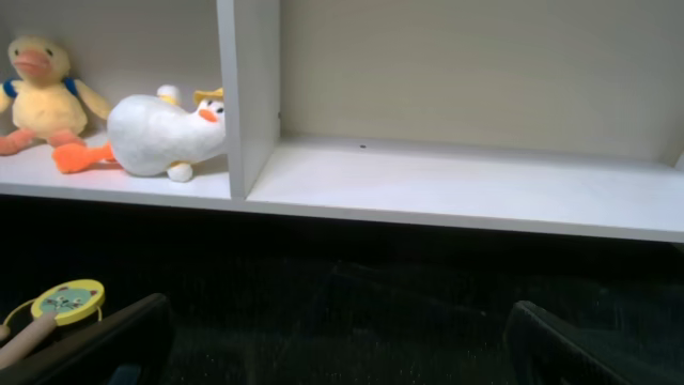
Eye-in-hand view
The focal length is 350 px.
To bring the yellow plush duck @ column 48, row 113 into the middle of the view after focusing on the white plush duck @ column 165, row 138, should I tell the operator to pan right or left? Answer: left
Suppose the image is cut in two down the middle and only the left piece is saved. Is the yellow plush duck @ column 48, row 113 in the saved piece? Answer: yes
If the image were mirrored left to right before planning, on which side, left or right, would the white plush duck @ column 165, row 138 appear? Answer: right
